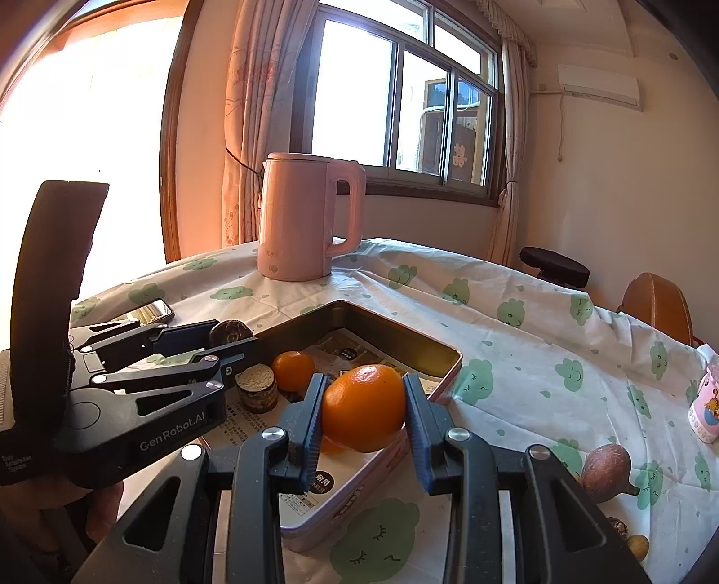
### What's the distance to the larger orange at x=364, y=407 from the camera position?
9.4 cm

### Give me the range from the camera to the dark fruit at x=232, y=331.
16.9 cm

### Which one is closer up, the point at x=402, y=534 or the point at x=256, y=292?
the point at x=402, y=534

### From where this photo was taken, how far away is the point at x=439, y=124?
150.9 cm

